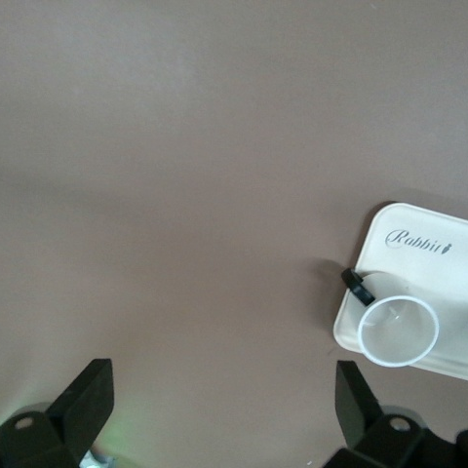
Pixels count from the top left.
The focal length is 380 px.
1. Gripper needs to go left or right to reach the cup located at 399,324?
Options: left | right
right
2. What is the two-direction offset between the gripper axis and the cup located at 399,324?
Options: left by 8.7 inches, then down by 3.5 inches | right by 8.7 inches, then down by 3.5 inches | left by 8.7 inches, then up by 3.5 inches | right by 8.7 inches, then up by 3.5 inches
right by 8.7 inches, then down by 3.5 inches
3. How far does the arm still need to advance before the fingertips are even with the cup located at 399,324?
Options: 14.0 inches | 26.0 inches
14.0 inches
